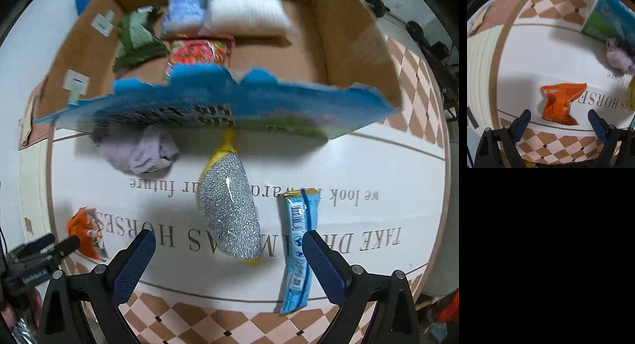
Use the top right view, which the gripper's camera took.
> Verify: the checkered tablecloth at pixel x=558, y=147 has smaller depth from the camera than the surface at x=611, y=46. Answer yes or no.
No
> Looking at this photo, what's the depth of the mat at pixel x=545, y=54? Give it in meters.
0.140 meters
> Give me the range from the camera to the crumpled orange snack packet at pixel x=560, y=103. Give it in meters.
0.115 meters
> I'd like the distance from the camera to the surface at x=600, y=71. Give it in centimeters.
13.6 centimeters
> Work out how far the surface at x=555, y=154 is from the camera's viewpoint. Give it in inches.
6.8 inches
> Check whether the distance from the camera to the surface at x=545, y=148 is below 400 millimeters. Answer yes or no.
Yes
